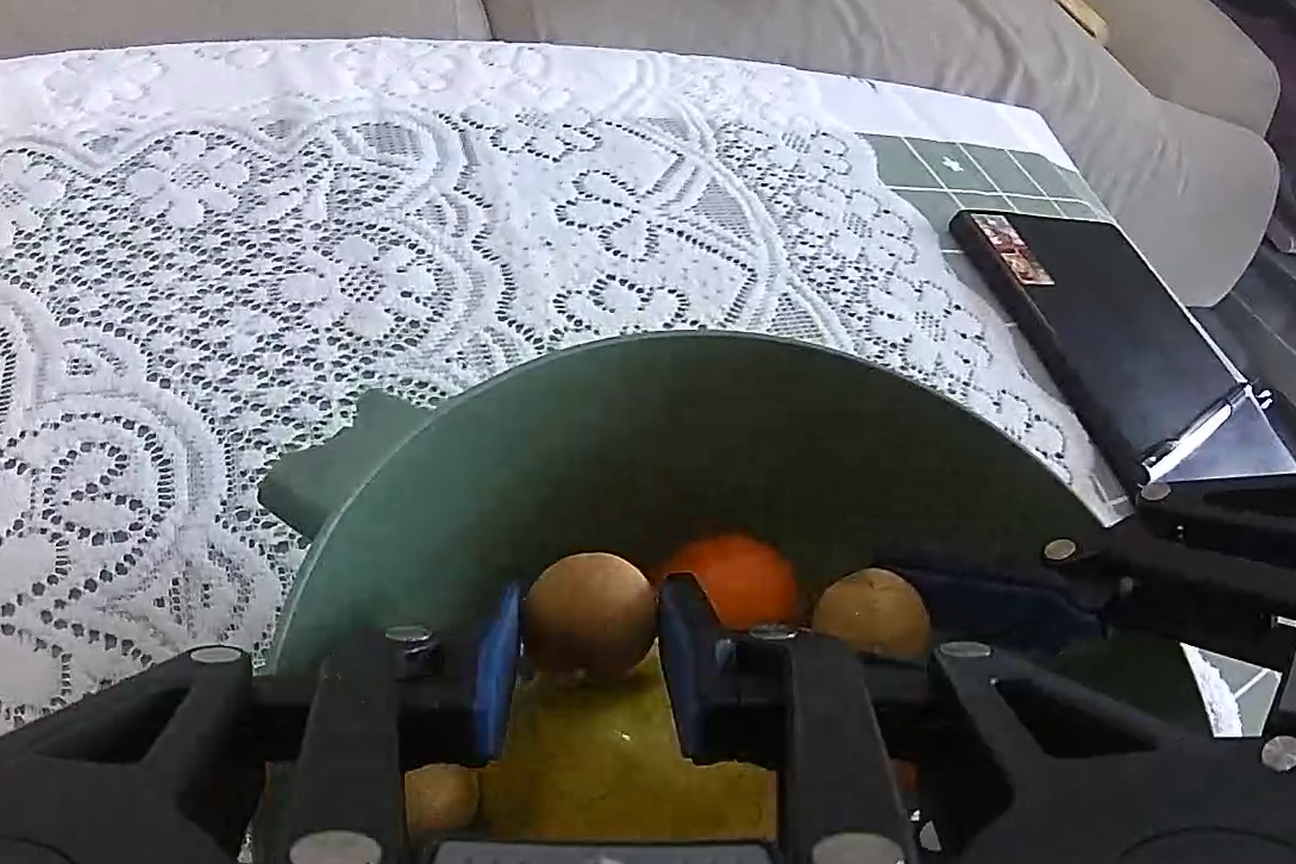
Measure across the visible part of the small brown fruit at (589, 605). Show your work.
Actual span ~ 2.3 cm
Edges: (589, 552), (589, 681)
Span in the image = 681 - 552 = 129 px
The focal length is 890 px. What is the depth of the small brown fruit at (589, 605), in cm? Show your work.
Depth = focal length * actual span / span in the image = 890 * 2.3 / 129 = 15.9 cm
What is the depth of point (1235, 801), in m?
0.055
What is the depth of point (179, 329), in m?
0.261
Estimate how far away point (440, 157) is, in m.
0.351
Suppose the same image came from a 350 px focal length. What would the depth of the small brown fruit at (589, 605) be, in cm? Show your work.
Depth = focal length * actual span / span in the image = 350 * 2.3 / 129 = 6.2 cm
